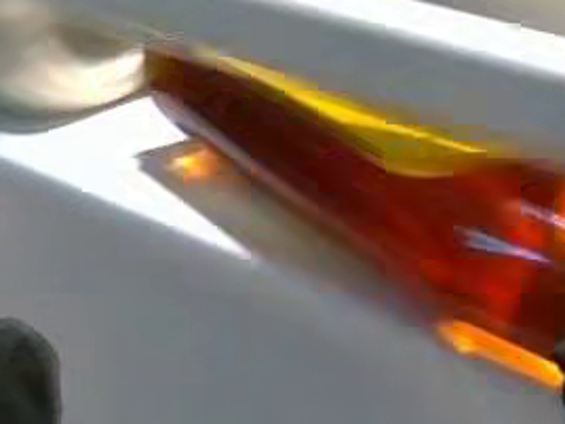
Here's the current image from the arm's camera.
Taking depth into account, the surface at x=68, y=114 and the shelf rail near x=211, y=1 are 2.6 inches apart.
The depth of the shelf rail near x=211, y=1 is 5.7 inches.
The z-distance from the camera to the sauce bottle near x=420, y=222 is 5.9 inches.
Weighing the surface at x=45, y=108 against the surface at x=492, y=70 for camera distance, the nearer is the surface at x=492, y=70.
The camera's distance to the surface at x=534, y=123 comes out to 4.6 inches.
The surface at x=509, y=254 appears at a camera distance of 5.6 inches.
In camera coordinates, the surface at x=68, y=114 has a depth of 7.8 inches.
